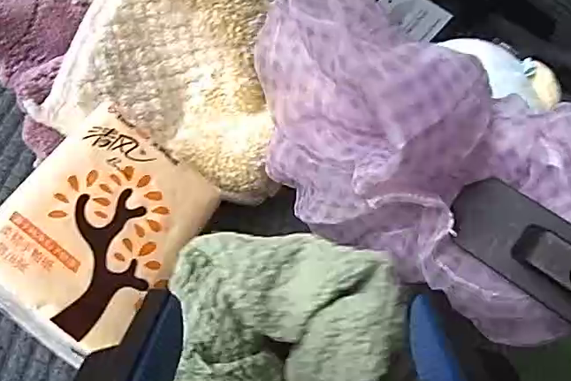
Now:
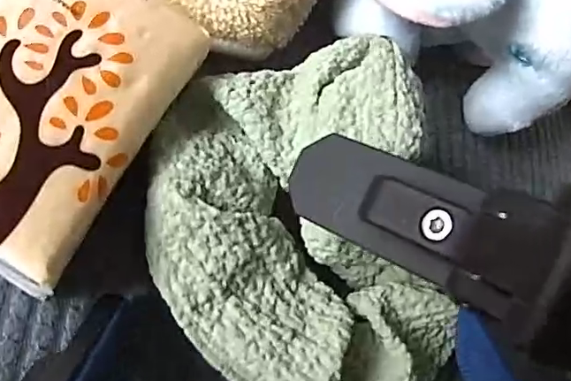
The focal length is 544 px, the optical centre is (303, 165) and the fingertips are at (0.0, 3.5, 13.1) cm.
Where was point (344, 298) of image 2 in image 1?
out of view
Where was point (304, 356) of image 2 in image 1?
out of view
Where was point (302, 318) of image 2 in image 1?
out of view
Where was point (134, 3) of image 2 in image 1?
[167, 169]
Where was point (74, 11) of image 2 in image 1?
[126, 174]
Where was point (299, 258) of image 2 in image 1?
[280, 376]
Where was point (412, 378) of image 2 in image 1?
out of view
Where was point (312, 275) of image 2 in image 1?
out of view
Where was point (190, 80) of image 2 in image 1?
[207, 224]
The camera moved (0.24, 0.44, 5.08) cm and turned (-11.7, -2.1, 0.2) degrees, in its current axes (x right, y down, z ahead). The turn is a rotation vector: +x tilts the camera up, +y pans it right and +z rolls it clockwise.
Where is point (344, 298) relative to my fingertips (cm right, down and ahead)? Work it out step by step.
In image 1: out of view, so can't triangulate
Depth by eye ~ 13.7 cm
Right of the camera = (x - centre x) * depth / focal length = (344 - 303) * 13.7 / 544 = 1.0 cm
Down from the camera = (y - centre y) * depth / focal length = (298 - 165) * 13.7 / 544 = 3.3 cm
Offset = (right, down, depth) - fingertips = (1.0, 3.3, 13.7) - (0.0, 3.5, 13.1) = (1.0, -0.2, 0.6) cm
Is that point where the fingertips would close? maybe
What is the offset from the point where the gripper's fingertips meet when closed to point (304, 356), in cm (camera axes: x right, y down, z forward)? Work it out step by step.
In image 1: out of view, so can't triangulate
Depth by eye ~ 11.6 cm
Right of the camera = (x - centre x) * depth / focal length = (304 - 303) * 11.6 / 544 = 0.0 cm
Down from the camera = (y - centre y) * depth / focal length = (356 - 165) * 11.6 / 544 = 4.1 cm
Offset = (right, down, depth) - fingertips = (0.0, 4.1, 11.6) - (0.0, 3.5, 13.1) = (0.0, 0.6, -1.5) cm
Is that point where the fingertips would close? yes
